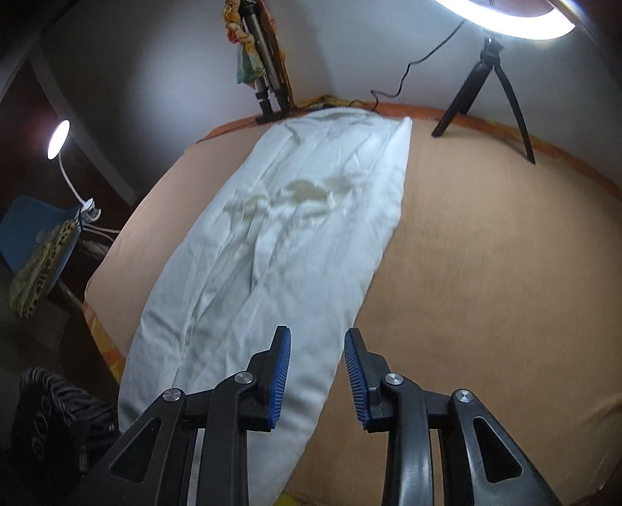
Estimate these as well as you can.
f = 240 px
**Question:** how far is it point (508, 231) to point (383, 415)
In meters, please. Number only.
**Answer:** 0.233

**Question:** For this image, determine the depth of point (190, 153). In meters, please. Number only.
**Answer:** 0.514

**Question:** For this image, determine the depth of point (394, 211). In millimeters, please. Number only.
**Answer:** 216

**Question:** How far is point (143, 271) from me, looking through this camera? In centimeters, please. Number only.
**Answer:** 30.2

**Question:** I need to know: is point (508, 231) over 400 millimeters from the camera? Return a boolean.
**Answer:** False

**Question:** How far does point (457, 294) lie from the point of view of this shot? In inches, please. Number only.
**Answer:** 6.7

